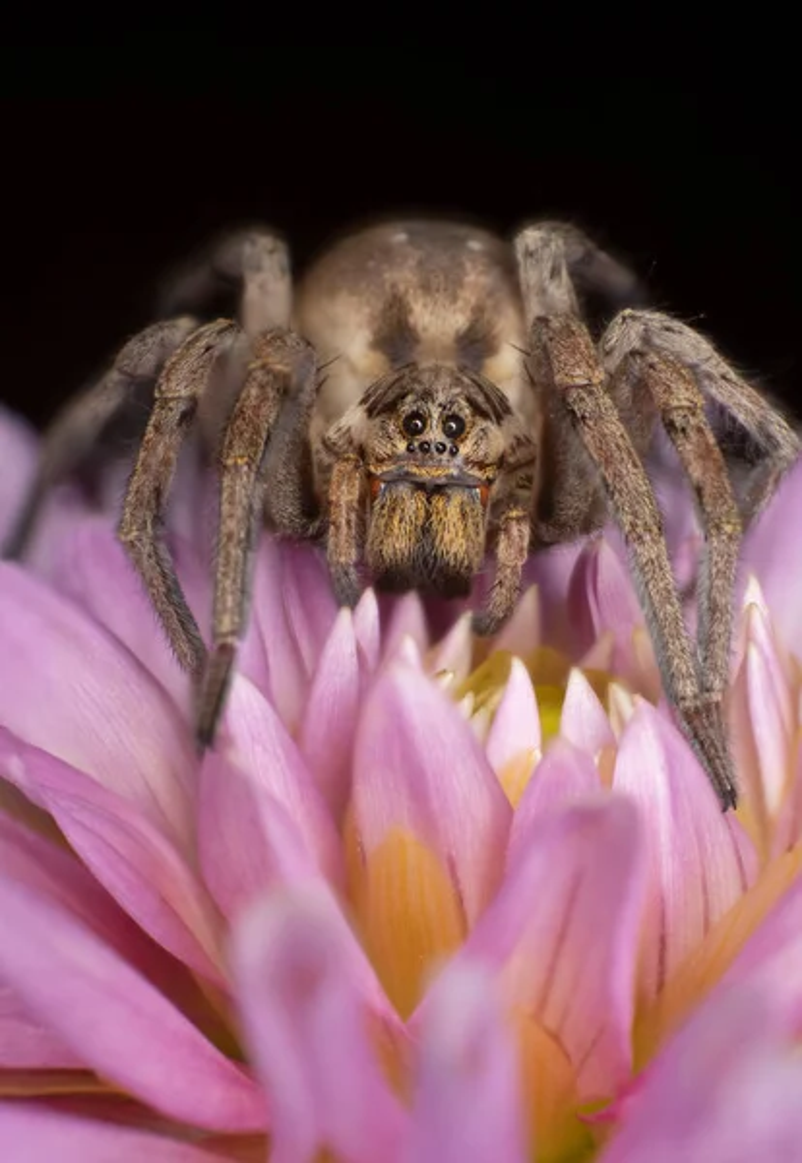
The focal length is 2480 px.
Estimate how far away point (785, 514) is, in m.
0.10
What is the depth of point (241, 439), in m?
0.09
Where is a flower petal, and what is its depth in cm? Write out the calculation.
Pixel: (421, 828)
Endpoints: (413, 1006), (421, 673)
Apparent size = sqrt((421 - 413)^2 + (1006 - 673)^2) = 333 px
Real size: about 1.0 cm
Distance from the camera = focal length * real size / apparent size = 2480 * 1.0 / 333 = 7.4 cm
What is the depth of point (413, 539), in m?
0.09
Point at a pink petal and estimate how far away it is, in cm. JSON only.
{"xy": [680, 844], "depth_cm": 7.5}
